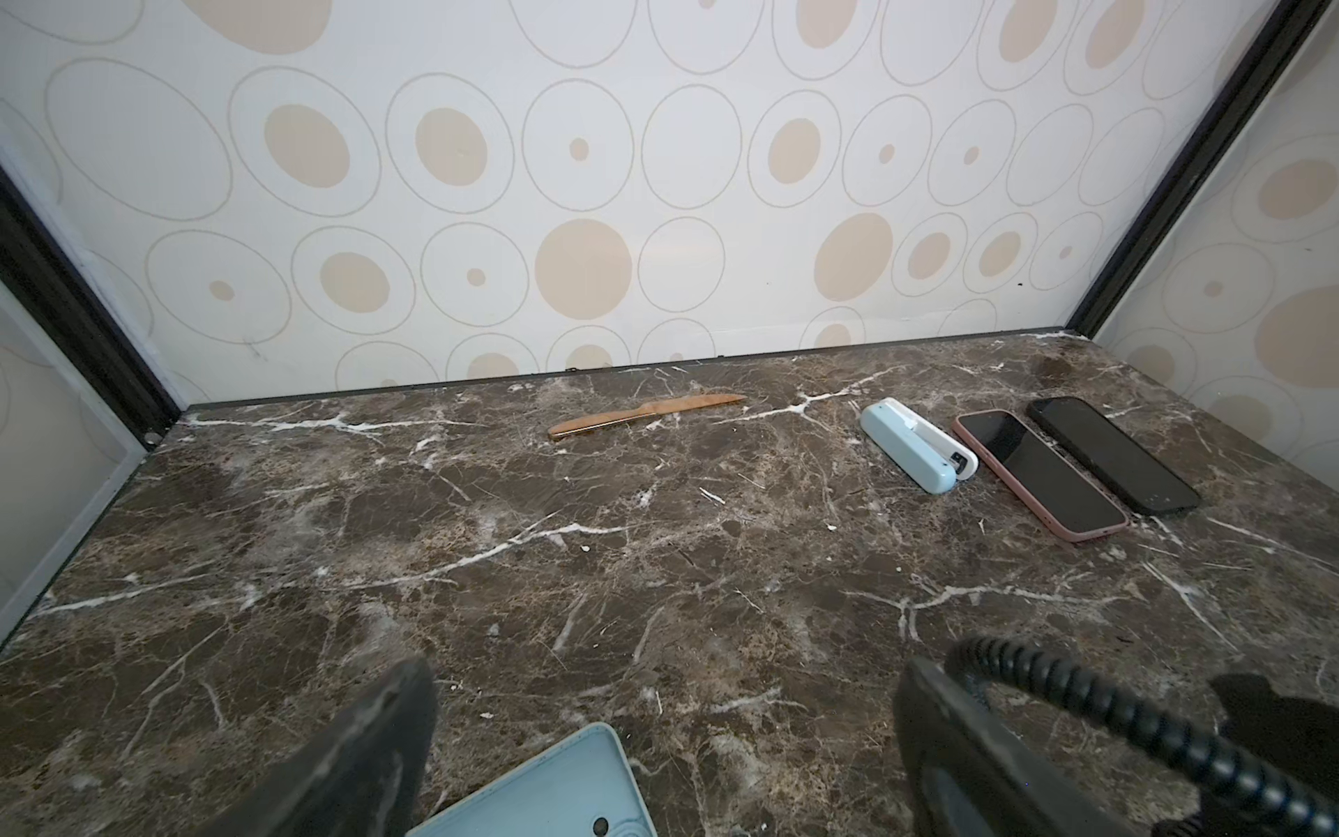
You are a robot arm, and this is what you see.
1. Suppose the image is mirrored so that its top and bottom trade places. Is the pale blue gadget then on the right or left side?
right
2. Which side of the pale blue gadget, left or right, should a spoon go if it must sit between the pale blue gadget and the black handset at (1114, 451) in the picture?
right
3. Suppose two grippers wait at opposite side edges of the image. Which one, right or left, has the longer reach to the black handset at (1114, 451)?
left
